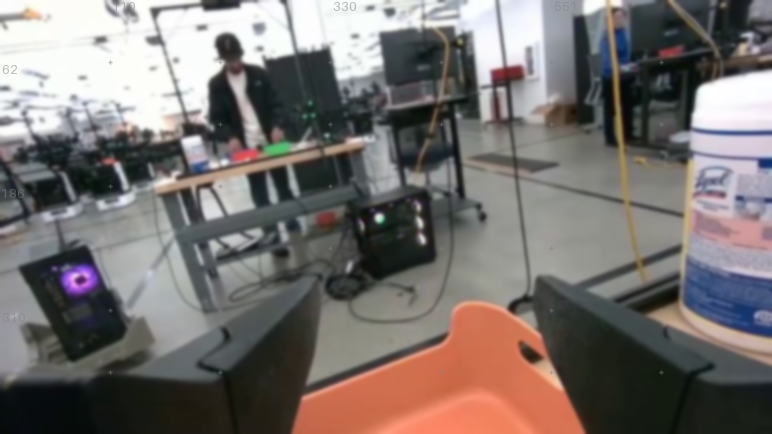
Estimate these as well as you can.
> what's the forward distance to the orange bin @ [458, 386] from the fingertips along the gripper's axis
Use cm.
15.3 centimetres.
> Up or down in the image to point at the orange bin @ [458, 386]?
Down.
